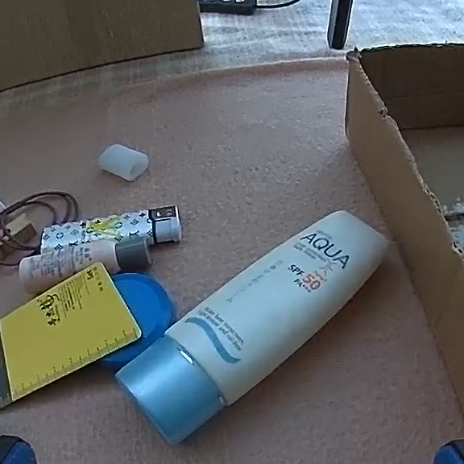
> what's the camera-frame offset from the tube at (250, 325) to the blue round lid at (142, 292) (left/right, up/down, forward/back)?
Left: 5.2 centimeters; up: 1.5 centimeters; forward: 3.2 centimeters.
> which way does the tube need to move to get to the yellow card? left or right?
Left.
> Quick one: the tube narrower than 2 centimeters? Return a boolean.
False
